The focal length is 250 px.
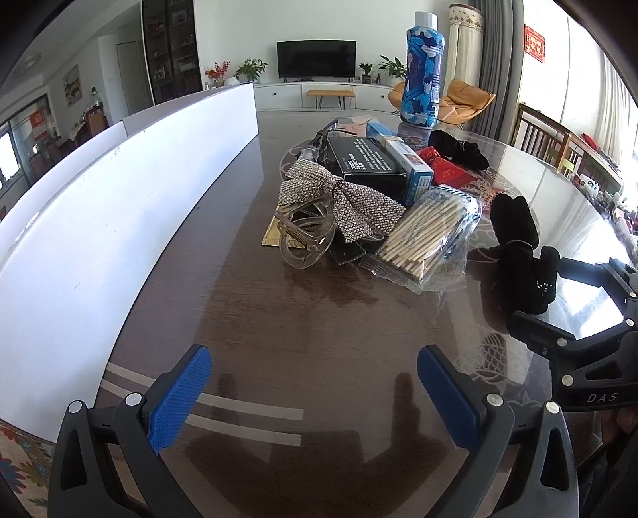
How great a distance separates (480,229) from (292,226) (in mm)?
195

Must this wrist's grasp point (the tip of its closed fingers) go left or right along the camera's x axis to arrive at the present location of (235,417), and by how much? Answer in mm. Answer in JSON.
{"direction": "left", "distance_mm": 39}

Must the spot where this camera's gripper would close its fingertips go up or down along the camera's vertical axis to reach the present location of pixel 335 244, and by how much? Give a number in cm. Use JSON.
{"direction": "up", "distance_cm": 5.7}

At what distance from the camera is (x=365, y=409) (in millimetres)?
111

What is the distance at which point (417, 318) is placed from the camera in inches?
5.72

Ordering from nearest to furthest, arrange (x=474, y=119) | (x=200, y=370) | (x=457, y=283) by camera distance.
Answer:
(x=200, y=370) → (x=457, y=283) → (x=474, y=119)

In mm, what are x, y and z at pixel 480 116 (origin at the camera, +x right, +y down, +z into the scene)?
(1966, -1888, 1887)

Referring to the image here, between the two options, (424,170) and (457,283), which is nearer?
(457,283)

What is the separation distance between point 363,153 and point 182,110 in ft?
0.62

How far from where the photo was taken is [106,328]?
0.12 metres

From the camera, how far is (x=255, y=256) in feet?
0.61

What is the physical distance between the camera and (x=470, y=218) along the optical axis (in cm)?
18.9

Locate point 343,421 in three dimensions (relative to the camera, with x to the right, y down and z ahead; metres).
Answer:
(0.016, 0.072, 0.107)

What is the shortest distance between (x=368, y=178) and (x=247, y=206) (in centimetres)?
11.8

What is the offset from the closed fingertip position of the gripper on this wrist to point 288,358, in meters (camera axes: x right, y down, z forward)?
(-0.013, 0.010, 0.000)

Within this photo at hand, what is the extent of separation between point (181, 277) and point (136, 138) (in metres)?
0.12

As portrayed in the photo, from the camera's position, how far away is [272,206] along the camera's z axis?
0.751 feet

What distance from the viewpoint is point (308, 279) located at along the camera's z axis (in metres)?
0.17

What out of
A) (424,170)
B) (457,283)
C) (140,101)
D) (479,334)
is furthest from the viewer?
(140,101)

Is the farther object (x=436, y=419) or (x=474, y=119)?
(x=474, y=119)

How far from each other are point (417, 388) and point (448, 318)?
0.180 feet

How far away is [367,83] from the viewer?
2215 mm

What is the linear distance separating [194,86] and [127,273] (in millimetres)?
3581

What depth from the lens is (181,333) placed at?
5.54 inches

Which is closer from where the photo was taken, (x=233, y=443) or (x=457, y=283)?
(x=233, y=443)

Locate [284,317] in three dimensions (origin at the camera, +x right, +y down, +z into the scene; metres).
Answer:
(-0.016, 0.024, 0.149)

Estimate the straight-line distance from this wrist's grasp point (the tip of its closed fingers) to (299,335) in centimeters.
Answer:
1.2
